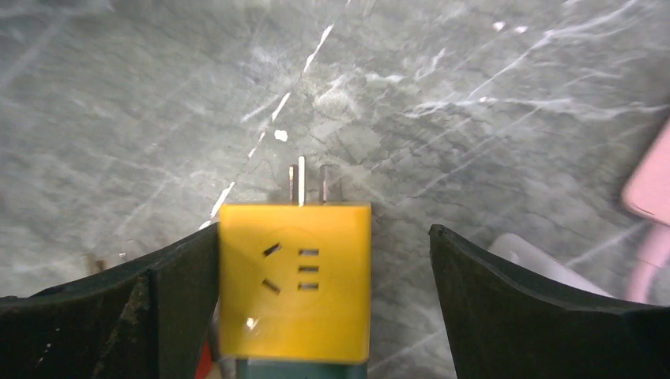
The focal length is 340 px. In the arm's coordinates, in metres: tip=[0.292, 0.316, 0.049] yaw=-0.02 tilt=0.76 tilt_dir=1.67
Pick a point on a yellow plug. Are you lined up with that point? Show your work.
Yellow plug: pixel (296, 245)
Where the gripper would land if lowered vertically: (328, 230)
Gap right in the image ≈ -0.008 m
Gap up in the image ≈ 0.000 m
Image right, in the arm's axes = (cos(yaw), sin(yaw)) = (cos(-0.02), sin(-0.02)) = (1.000, -0.020)
Image up, in the arm's axes = (-sin(yaw), cos(yaw)) = (0.020, 1.000)
Move = gap right × image right + gap up × image up = -0.008 × (1.000, -0.020) + 0.000 × (0.020, 1.000) = (-0.008, 0.000) m
New position = tip + move = (0.292, 0.316) + (-0.008, 0.000) = (0.284, 0.316) m
Length of the move = √((-0.008)² + 0.000²) = 0.008 m
Lined up (within 0.02 m)? 0.008 < 0.02, so yes
